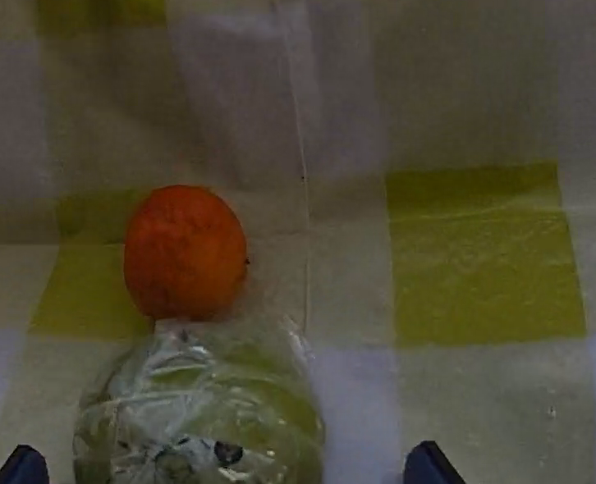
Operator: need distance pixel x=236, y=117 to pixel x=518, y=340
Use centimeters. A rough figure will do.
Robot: 10 centimeters
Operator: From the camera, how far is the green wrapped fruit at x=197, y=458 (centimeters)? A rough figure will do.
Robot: 9 centimeters
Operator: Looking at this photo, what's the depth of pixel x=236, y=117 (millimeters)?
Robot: 150 millimeters
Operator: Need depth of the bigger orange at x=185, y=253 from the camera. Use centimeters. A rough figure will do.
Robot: 13 centimeters
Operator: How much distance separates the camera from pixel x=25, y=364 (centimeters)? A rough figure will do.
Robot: 13 centimeters
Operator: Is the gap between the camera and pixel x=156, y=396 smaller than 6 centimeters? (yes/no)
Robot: No
